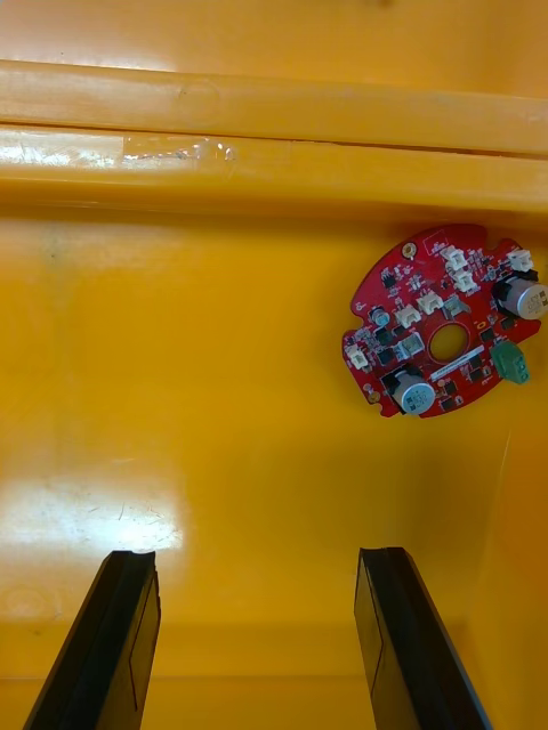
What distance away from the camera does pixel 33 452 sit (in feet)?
0.719

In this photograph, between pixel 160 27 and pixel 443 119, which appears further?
pixel 160 27

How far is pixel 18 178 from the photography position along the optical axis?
0.128 metres

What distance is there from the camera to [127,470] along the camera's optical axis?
22.4cm

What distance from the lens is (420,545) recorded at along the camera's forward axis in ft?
0.807

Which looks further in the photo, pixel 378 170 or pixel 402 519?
pixel 402 519

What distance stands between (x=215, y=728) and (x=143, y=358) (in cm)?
21.2

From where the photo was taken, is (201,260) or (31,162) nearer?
(31,162)

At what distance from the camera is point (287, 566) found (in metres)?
0.245

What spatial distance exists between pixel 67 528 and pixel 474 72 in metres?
0.284

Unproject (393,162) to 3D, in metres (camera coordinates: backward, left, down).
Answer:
(-0.130, -0.038, -0.056)

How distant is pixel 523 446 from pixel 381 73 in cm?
18.7

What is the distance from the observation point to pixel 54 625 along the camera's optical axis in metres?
0.249

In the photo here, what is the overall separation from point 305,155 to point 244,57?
0.261 ft

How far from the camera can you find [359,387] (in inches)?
8.55

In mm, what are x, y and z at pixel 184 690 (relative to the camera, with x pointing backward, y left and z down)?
(-260, 46, 198)

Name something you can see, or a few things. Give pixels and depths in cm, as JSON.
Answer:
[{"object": "round red circuit board", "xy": [440, 326], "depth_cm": 20.1}]

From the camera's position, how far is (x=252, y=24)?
17.3cm
